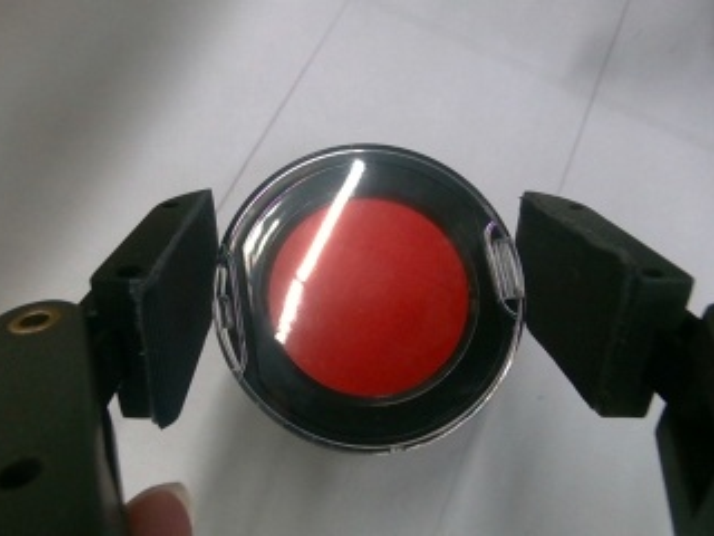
In camera coordinates, the surface at x=32, y=333 has a depth of 2.7 inches.
The distance between the lens and the surface at x=706, y=450 is 2.7 inches.
From the camera's viewpoint, the closer of the surface at x=313, y=271 and the surface at x=601, y=72 is the surface at x=313, y=271.
From the camera's viewpoint, the closer of the surface at x=248, y=510 and the surface at x=536, y=39 is the surface at x=248, y=510.
The distance between the camera and the surface at x=483, y=115 comes out to 6.5 inches.
